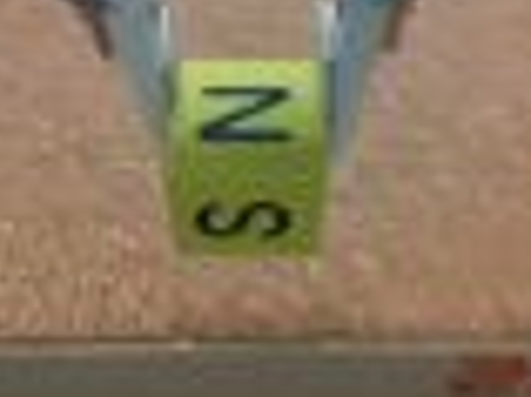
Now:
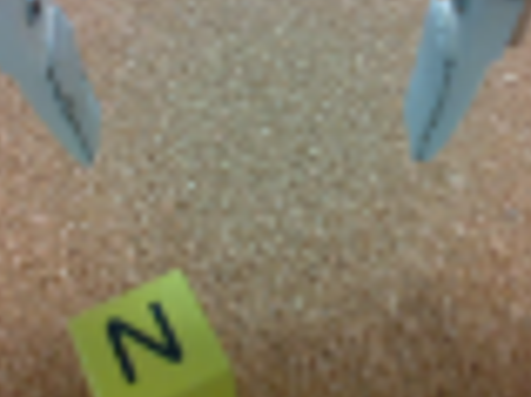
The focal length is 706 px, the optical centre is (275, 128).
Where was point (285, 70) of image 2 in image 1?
[237, 20]
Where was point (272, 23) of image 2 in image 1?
out of view
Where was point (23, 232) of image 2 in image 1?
[26, 134]
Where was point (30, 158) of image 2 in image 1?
[25, 84]
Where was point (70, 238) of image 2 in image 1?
[67, 138]
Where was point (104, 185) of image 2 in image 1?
[92, 101]
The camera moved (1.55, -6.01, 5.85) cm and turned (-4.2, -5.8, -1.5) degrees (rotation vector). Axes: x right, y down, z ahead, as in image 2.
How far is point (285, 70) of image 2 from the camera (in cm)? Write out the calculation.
Same point in image 1: (237, 20)
Lens distortion: small
Without the rotation = (237, 20) rotated by (4.2, 5.8, 1.5) degrees = (312, -34)
Shift in y = -34 - 70 = -104 px
Pixels from centre = -34 - 128 = -162 px
Depth = (focal length * move down - pixels from centre * move ahead) / shift = (706 * (-6.01) - (-162) * 5.85) / (-104) = (-4243.06 - (-947.7)) / (-104) = -3295.36 / (-104) = 31.7 cm
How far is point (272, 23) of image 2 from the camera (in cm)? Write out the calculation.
Same point in image 1: out of view, so can't triangulate
Estimated depth ≈ 34.5 cm
